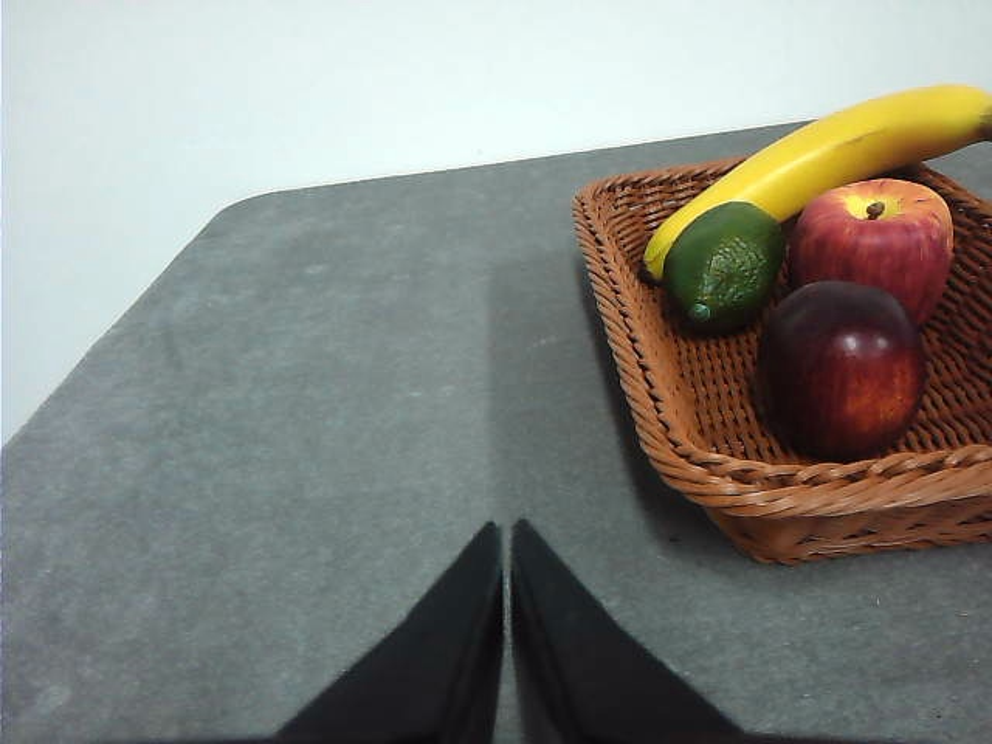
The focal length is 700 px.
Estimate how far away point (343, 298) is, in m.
0.485
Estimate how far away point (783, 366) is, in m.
0.274
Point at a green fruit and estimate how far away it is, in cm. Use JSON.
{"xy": [724, 259], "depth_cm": 34.1}
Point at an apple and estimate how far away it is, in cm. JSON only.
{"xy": [879, 231], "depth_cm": 30.6}
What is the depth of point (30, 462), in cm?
36.4
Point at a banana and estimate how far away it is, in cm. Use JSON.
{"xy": [915, 124], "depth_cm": 36.2}
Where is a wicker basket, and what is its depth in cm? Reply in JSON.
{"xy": [786, 507], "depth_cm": 20.3}
